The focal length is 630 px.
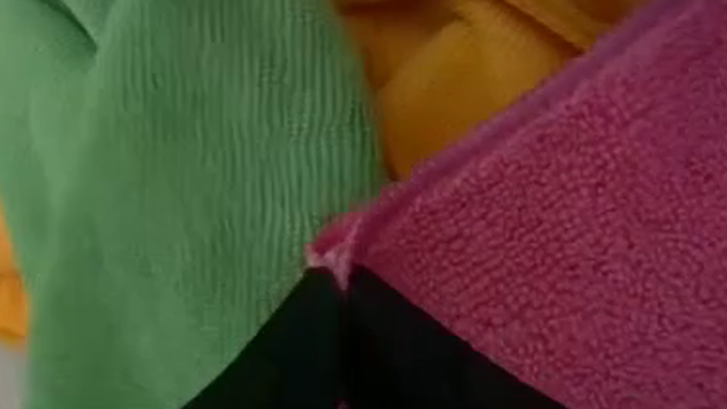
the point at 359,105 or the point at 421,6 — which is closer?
the point at 359,105

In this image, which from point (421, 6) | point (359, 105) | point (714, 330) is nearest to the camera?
point (714, 330)

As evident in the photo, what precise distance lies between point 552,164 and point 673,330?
0.104ft

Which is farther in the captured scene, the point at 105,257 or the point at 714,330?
the point at 105,257

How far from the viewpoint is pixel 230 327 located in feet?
0.396

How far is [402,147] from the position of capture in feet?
0.442

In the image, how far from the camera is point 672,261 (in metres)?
0.105

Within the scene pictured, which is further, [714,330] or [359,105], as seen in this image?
[359,105]

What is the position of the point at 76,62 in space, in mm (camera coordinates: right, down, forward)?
(-72, -35, 148)

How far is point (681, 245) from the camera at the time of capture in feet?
0.343

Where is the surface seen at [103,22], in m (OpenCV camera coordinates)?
(-0.056, -0.039, 0.127)

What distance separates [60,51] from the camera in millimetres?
151

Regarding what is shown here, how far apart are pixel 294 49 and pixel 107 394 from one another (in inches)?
3.31

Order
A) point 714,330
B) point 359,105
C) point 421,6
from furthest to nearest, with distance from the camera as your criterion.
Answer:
point 421,6, point 359,105, point 714,330

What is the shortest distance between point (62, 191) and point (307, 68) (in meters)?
0.059

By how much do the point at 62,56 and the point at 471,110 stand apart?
10.1 centimetres

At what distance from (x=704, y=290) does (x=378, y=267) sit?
0.051 metres

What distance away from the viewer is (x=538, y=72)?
5.16 inches

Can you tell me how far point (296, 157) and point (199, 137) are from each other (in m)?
0.019

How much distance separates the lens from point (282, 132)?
0.394ft

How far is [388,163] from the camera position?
0.130m

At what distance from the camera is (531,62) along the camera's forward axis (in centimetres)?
13.1

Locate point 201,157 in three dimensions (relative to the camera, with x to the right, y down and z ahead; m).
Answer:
(-0.032, -0.009, 0.120)
